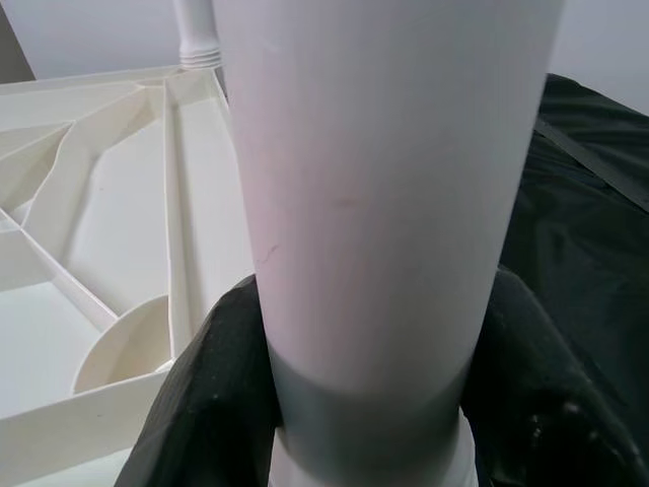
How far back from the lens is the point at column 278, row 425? Close to 0.071 metres.
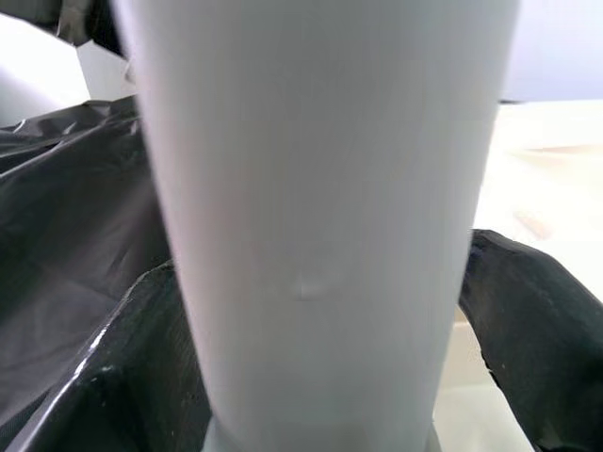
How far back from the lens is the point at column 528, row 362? Close to 0.065 metres.
